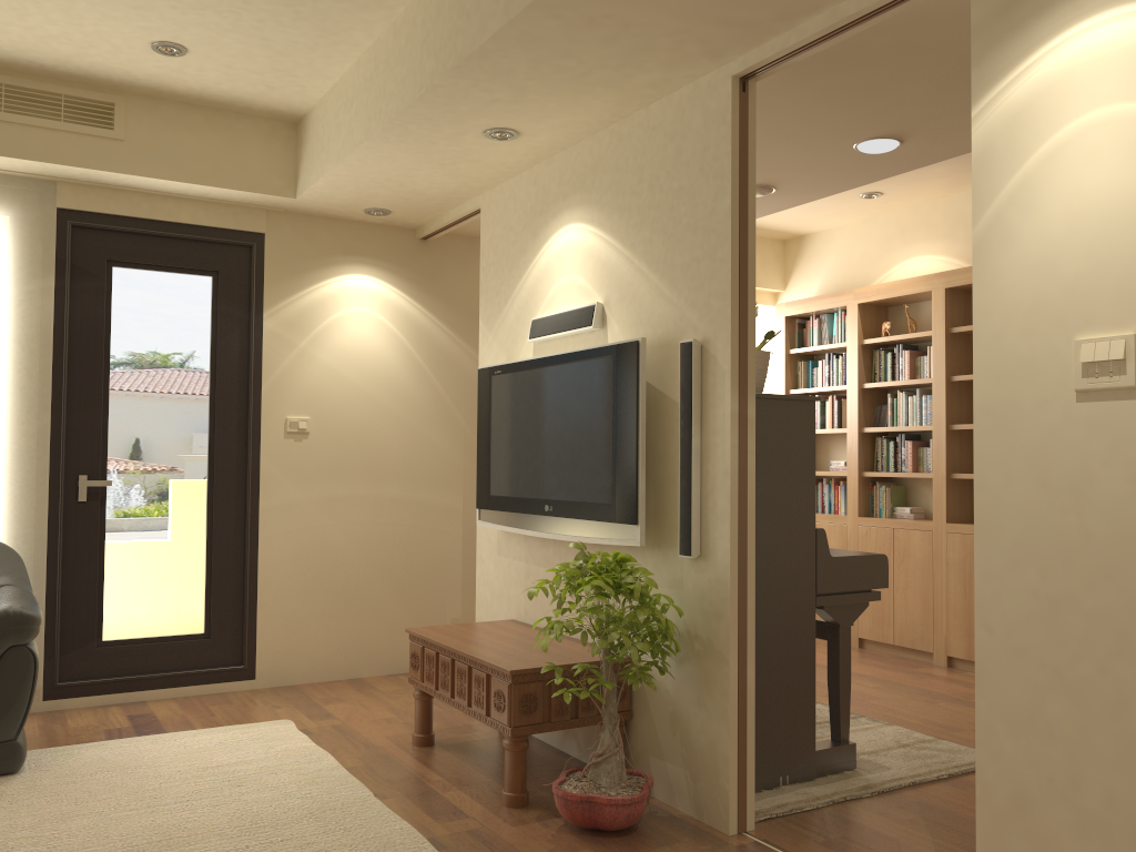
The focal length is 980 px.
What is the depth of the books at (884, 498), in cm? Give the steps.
Opposite edges: (884, 483), (883, 518)
Real span ≈ 23.6 cm
Span in the image = √((884 - 883)² + (518 - 483)²) = 35 px
Distance = focal length · real span / span in the image = 980 · 23.6 / 35 = 660.8 cm
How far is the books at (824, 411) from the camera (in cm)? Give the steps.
Opposite edges: (823, 397), (823, 429)
Real span ≈ 23.8 cm
Span in the image = 429 - 397 = 32 px
Distance = focal length · real span / span in the image = 980 · 23.8 / 32 = 728.9 cm
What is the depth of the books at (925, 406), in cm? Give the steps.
Opposite edges: (925, 393), (925, 425)
Real span ≈ 21.1 cm
Span in the image = 425 - 393 = 32 px
Distance = focal length · real span / span in the image = 980 · 21.1 / 32 = 646.2 cm
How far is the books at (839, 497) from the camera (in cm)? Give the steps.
Opposite edges: (839, 480), (839, 514)
Real span ≈ 24.6 cm
Span in the image = 514 - 480 = 34 px
Distance = focal length · real span / span in the image = 980 · 24.6 / 34 = 709.1 cm
